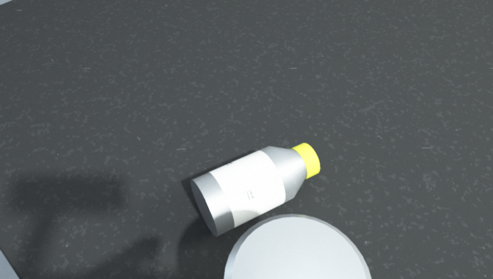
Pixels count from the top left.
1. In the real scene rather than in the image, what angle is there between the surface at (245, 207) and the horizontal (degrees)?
60°
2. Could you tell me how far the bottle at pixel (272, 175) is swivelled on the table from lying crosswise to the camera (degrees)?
29°
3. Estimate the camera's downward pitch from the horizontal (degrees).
50°
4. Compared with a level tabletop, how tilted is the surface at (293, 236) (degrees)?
0°
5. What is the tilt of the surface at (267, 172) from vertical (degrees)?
72°
